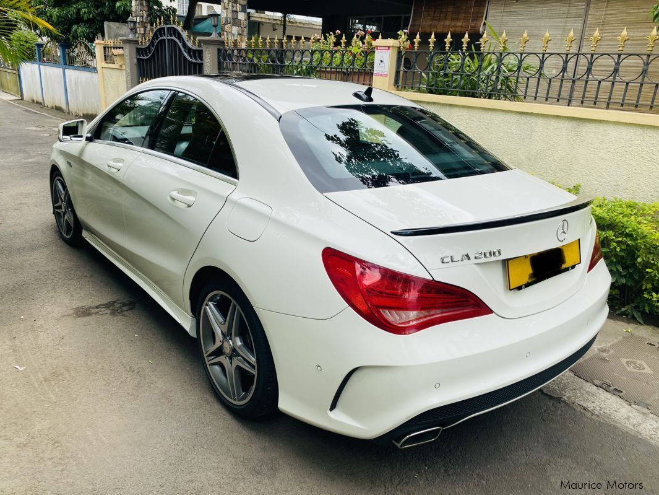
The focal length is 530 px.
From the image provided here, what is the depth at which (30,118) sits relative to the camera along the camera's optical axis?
15706mm

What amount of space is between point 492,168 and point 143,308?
2.57 m

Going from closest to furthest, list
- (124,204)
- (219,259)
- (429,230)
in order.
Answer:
(429,230), (219,259), (124,204)

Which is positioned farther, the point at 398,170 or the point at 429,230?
the point at 398,170

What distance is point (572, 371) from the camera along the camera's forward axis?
3.23 meters

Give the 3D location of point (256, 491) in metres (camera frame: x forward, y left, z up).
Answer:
(2.21, 0.31, -1.02)

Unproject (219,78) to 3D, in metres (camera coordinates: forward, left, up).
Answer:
(3.11, 0.65, 0.99)

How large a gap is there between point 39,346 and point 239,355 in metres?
1.53

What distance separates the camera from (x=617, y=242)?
3.83 m

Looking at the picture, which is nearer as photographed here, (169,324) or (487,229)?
(487,229)

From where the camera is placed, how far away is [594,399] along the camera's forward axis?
9.67 feet

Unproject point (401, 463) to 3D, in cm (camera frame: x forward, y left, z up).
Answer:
(240, -33, -98)

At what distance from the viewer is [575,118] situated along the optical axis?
5013 millimetres

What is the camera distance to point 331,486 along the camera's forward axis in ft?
7.38

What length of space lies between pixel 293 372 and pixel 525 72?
15.4 feet

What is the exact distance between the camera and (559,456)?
2485mm

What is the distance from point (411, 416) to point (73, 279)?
3.33m

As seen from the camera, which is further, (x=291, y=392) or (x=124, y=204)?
(x=124, y=204)

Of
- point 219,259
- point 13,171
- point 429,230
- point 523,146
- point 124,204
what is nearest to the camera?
point 429,230

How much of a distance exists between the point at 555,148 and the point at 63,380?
184 inches

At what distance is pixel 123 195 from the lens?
3454mm

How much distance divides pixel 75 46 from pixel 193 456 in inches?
666

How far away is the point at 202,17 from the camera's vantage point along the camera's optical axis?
78.5 ft
